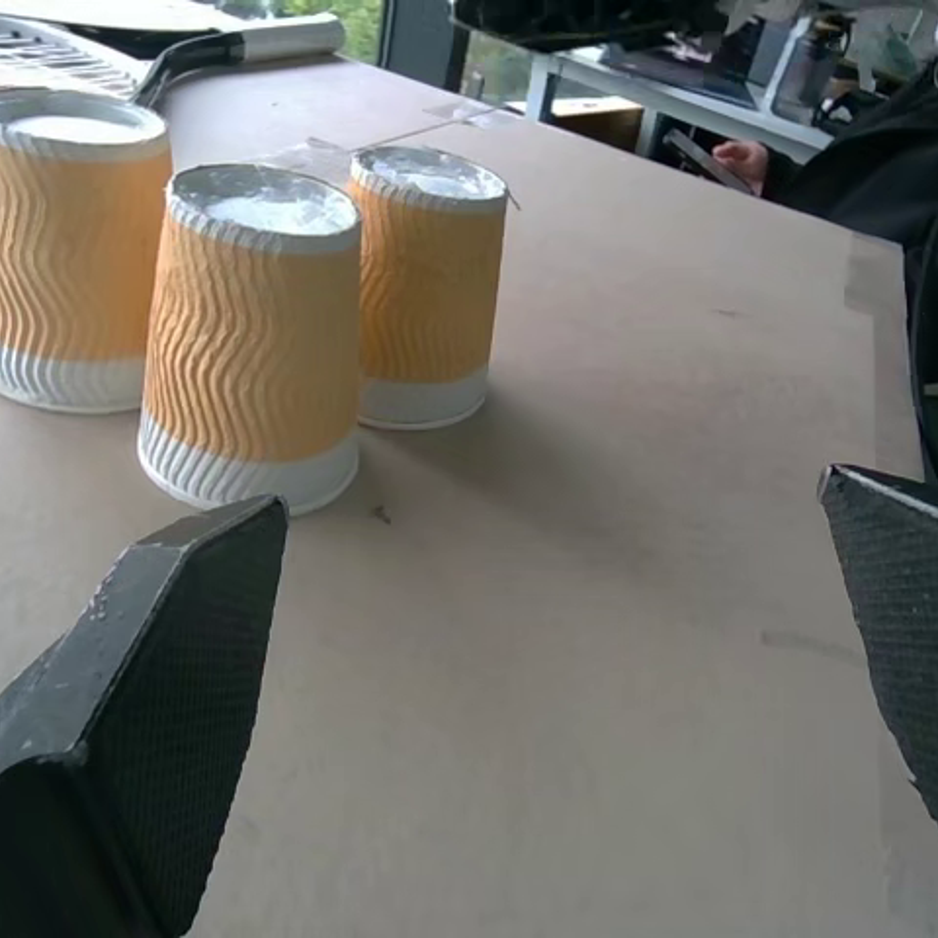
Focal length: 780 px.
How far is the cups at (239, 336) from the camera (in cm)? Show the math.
Real span ≈ 5.8 cm
Endpoints: (150, 329), (358, 347)
Apparent span = √((358 − 150)² + (347 − 329)²) = 209 px
Distance = focal length × real span / apparent span = 780 × 5.8 / 209 = 21.6 cm
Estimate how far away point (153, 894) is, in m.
0.064
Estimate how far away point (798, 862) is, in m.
0.178
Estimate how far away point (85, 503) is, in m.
0.217
